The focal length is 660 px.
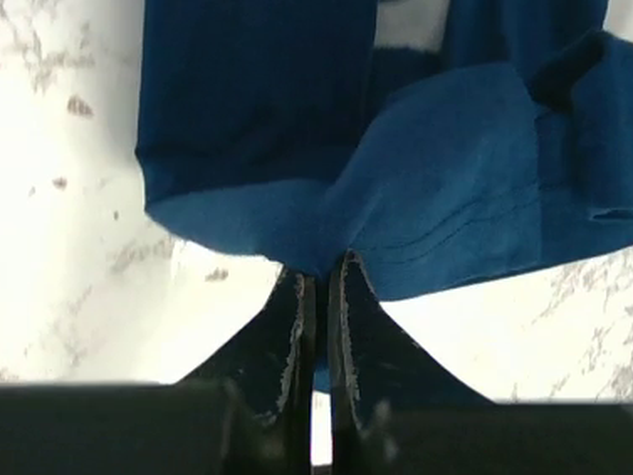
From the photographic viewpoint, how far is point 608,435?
1.29 inches

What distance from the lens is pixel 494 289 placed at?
0.395 meters

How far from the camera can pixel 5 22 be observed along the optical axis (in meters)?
0.230

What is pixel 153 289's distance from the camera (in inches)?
12.20

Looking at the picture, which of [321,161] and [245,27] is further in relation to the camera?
[321,161]

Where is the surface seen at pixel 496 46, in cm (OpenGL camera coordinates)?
(8.3, 8.8, -29.4)

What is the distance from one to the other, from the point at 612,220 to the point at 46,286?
22.8cm

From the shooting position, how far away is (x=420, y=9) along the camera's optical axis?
283 mm

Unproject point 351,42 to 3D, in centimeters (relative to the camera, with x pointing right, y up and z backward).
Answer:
(1.5, 8.2, -27.1)

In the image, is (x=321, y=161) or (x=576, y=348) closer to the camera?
(x=321, y=161)

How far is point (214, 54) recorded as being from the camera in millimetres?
254

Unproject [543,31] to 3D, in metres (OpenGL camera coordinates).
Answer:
(0.107, 0.097, -0.301)

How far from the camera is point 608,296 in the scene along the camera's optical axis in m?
0.441

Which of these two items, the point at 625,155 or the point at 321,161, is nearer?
the point at 625,155

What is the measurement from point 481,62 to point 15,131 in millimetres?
200

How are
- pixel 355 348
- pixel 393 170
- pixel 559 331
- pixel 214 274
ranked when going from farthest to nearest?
pixel 559 331 → pixel 214 274 → pixel 393 170 → pixel 355 348

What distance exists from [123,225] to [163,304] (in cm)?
4.8

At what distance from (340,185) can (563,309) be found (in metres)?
0.327

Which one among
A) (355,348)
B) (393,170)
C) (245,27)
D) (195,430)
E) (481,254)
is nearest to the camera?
(195,430)

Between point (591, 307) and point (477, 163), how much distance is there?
316mm

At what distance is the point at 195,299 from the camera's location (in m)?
0.321

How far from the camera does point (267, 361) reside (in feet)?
0.284

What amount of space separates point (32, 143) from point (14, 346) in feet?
0.323
